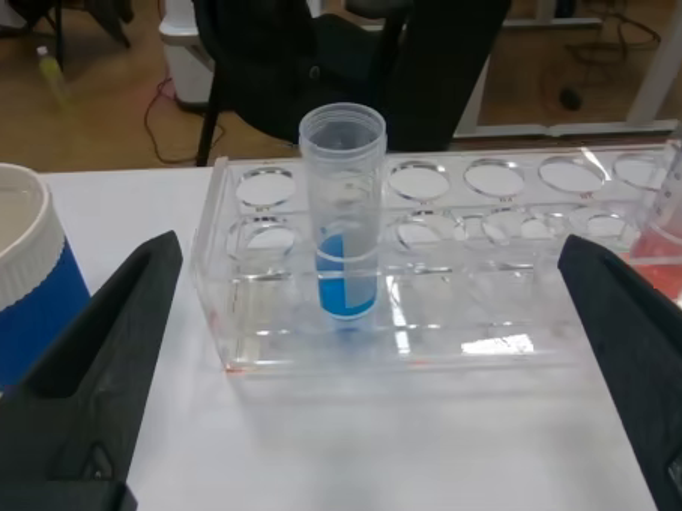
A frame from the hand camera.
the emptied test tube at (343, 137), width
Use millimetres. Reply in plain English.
Width-wise, the emptied test tube at (343, 137) comes in at 26 millimeters.
